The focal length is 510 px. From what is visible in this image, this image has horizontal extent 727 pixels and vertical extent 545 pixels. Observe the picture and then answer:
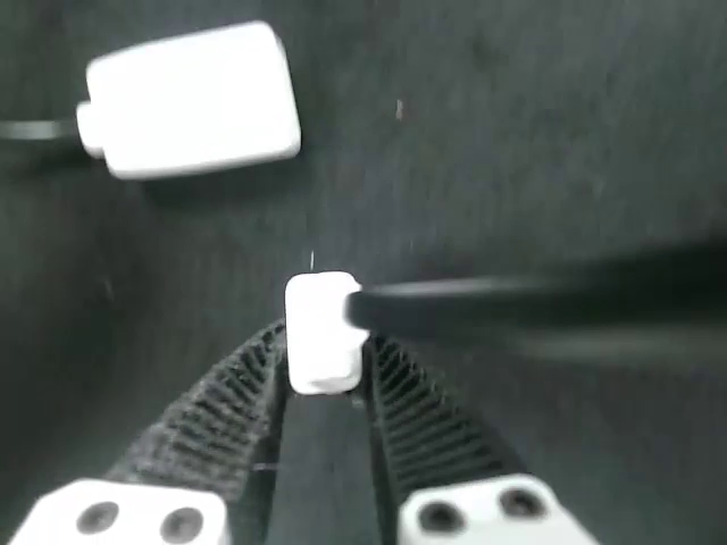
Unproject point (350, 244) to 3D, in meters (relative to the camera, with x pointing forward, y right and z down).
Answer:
(0.150, -0.002, -0.006)

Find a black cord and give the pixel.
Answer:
(534, 298)

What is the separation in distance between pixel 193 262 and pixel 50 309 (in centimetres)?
4.5

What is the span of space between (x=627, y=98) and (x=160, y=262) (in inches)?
5.50

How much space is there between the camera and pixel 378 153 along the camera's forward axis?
146 millimetres

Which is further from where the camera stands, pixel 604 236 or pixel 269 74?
pixel 604 236

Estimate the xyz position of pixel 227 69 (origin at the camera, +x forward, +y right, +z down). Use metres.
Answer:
(0.124, -0.031, -0.047)

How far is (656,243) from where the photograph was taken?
147mm

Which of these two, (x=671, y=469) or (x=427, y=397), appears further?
(x=671, y=469)

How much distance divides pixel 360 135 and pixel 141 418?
0.352ft

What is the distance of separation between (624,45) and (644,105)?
0.056 ft

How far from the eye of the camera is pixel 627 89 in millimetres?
142

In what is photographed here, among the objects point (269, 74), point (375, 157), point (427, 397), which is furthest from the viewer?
point (375, 157)

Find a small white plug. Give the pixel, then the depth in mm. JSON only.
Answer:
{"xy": [323, 324], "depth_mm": 118}

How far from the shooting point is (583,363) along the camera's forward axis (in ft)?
0.50

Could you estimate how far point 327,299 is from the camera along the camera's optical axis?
0.12 metres

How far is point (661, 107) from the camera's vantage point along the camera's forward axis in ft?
0.47

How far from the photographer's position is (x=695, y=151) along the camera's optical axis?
0.14 m

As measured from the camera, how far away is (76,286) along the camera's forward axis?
153mm
